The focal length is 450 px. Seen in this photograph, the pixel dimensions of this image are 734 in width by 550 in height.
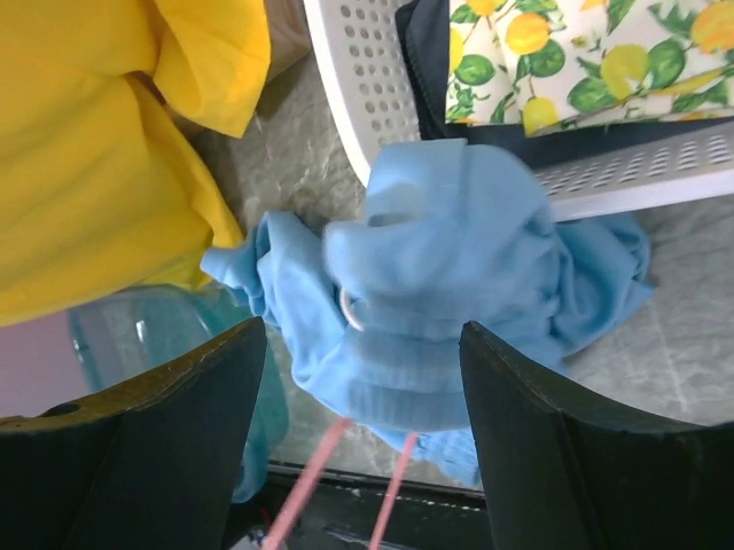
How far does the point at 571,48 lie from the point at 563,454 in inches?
8.95

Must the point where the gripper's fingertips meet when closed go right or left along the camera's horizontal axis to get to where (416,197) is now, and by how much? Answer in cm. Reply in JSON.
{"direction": "right", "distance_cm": 2.2}

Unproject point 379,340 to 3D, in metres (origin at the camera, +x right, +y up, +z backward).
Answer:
(0.001, -0.031, -0.202)

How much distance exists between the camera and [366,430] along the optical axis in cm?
45.6

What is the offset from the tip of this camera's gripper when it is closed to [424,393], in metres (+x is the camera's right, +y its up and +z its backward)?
(0.027, -0.036, -0.054)

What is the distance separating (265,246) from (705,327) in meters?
0.346

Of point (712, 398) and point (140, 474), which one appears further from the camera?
point (712, 398)

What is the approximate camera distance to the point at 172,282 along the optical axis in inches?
19.30

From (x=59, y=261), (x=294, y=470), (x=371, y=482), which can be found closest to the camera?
(x=59, y=261)

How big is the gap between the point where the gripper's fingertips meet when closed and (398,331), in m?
0.054

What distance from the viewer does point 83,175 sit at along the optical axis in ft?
1.140

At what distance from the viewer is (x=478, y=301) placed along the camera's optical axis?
0.649 feet

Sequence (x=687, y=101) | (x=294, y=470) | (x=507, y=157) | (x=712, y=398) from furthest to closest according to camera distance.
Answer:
1. (x=294, y=470)
2. (x=712, y=398)
3. (x=687, y=101)
4. (x=507, y=157)

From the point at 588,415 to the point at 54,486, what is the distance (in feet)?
0.247

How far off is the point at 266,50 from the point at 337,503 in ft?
1.533

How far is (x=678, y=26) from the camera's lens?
0.692ft

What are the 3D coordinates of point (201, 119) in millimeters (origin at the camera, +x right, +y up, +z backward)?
(-147, 128, -377)

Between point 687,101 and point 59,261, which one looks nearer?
point 687,101

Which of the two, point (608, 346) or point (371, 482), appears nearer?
point (608, 346)

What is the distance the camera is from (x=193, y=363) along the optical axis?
10.0cm

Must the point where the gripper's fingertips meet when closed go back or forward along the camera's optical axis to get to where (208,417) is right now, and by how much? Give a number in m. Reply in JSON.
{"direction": "back", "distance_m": 0.051}

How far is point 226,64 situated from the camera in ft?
1.127

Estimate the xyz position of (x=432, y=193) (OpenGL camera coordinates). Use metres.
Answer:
(0.023, 0.032, -0.184)

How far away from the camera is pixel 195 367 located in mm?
98

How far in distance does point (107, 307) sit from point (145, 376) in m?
0.658

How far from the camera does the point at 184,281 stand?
19.86 inches

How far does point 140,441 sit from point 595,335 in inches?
10.39
